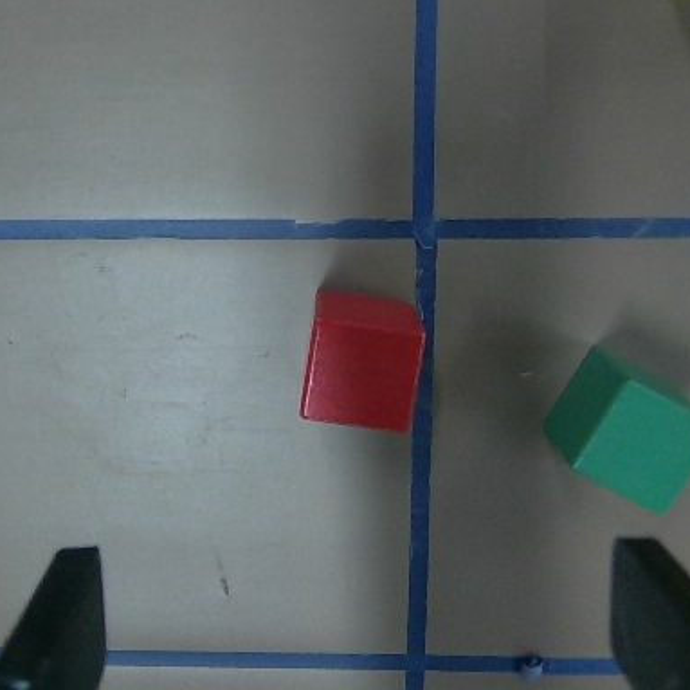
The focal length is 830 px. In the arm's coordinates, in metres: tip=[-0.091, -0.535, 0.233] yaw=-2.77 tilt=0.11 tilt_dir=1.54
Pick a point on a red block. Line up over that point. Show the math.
Red block: at (366, 346)
Going straight down, the gripper lands at: (334, 270)
Error right in the image ~ 0.013 m
Error up in the image ~ -0.023 m
Image right, in the arm's axes = (cos(yaw), sin(yaw)) = (cos(-2.77), sin(-2.77)) = (-0.932, -0.363)
Image up, in the arm's axes = (-sin(yaw), cos(yaw)) = (0.363, -0.932)
Move = error right * image right + error up * image up = 0.013 * (-0.932, -0.363) + (-0.023) * (0.363, -0.932) = (-0.020, 0.017) m
New position = tip + move = (-0.091, -0.535) + (-0.020, 0.017) = (-0.111, -0.518) m
Length of the move = sqrt((-0.020)**2 + 0.017**2) = 0.026 m
Already lined up (within 0.02 m)? 0.026 >= 0.02, so no
